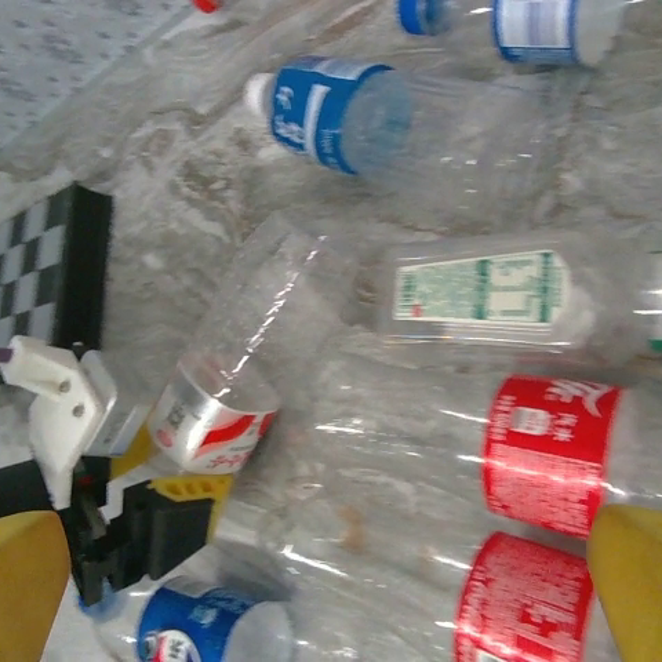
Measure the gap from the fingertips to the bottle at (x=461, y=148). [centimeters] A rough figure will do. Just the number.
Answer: 28
